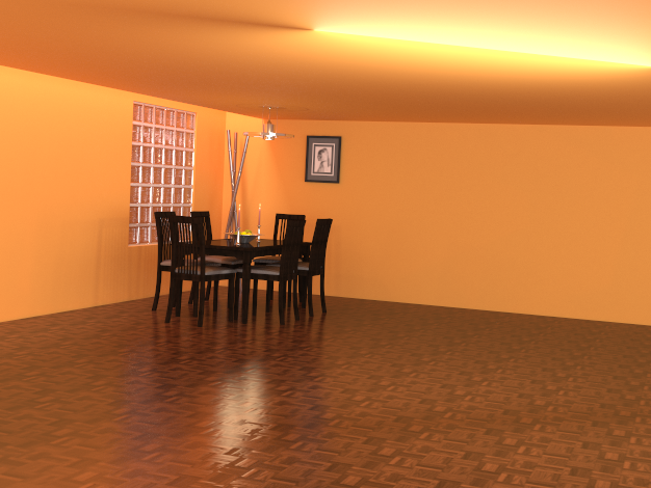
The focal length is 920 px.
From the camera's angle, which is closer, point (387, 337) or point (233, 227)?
point (387, 337)

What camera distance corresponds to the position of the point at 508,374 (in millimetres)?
5457

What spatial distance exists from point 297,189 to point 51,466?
6.00 metres

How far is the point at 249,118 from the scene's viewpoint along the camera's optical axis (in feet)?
30.5

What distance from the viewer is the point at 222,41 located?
170 inches

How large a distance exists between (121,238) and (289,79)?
275 centimetres

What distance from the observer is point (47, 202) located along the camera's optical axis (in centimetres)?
689

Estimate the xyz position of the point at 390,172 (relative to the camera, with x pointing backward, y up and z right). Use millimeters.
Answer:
(-8772, 679, 619)

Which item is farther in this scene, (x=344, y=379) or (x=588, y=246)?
(x=588, y=246)

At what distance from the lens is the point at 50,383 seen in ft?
15.3

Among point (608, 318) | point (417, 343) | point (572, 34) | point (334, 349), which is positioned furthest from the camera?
point (608, 318)

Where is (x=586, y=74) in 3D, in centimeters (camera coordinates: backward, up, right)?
(-483, 89, 137)

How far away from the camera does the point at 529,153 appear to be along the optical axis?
8282mm

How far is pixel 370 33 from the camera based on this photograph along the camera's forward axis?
392 cm

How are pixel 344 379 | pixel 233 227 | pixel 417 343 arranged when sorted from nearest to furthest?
1. pixel 344 379
2. pixel 417 343
3. pixel 233 227

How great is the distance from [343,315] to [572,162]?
247 centimetres

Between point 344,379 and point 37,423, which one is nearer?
point 37,423

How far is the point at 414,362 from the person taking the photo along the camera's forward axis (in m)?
5.69

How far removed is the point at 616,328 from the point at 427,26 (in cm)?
473

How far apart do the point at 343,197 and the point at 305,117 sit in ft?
2.81

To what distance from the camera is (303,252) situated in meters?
7.93

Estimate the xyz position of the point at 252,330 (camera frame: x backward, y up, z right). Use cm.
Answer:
(-665, -63, -53)

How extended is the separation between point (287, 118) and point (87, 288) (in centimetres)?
273
